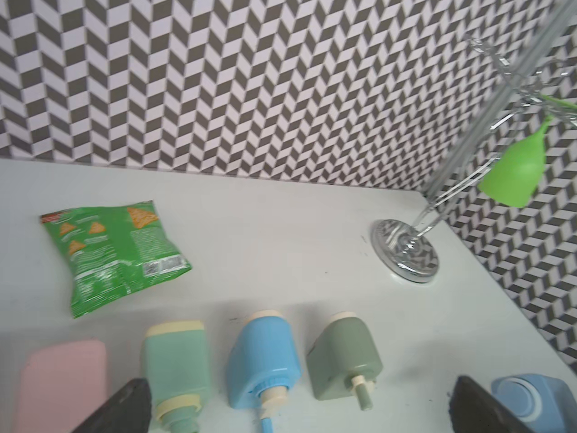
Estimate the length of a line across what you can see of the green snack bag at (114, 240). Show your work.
Actual size ≈ 11.2 cm
Edge pixels: (103, 207), (132, 292)
Size in pixels = sqrt((132 - 103)^2 + (292 - 207)^2) = 90 px
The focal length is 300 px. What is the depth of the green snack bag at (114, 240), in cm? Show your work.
Distance = focal length * actual size / size in pixels = 300 * 11.2 / 90 = 37.3 cm
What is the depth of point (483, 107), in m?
0.768
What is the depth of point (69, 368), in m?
0.231
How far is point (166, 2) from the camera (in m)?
0.406
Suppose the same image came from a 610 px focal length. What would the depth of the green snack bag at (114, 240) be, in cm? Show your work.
Distance = focal length * actual size / size in pixels = 610 * 11.2 / 90 = 75.9 cm
